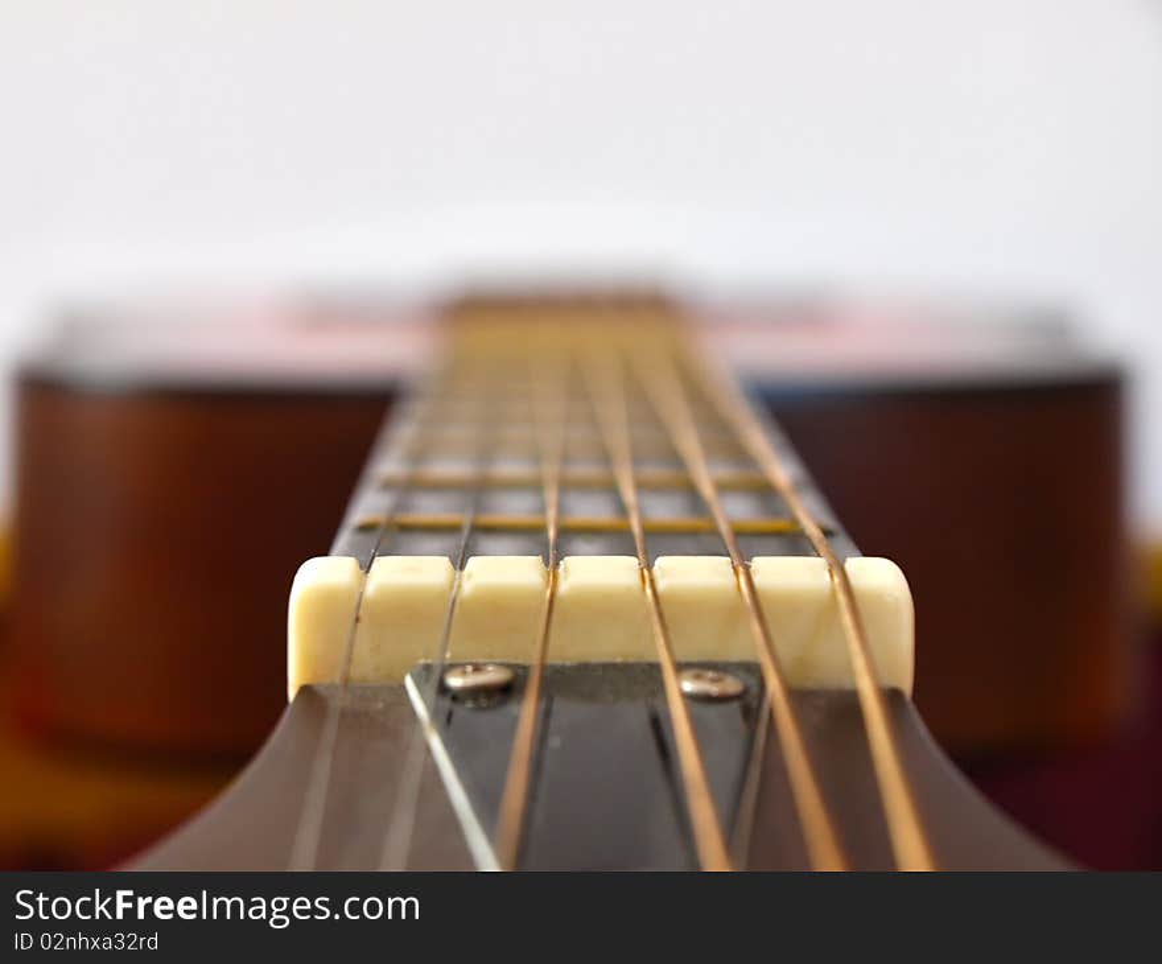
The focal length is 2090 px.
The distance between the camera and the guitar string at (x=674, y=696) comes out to 0.15 m.
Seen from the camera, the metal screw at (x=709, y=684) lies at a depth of 0.15 m.
